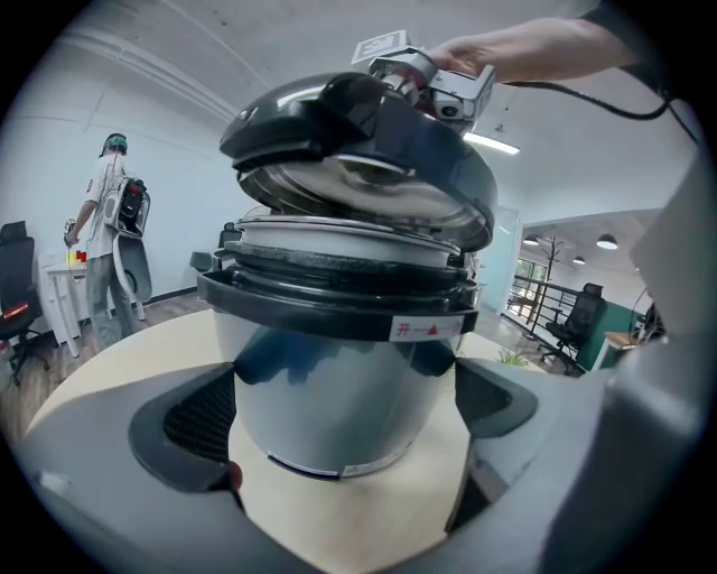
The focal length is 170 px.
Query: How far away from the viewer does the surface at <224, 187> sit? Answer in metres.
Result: 2.319
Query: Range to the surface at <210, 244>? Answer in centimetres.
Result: 234.6
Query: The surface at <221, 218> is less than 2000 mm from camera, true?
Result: no
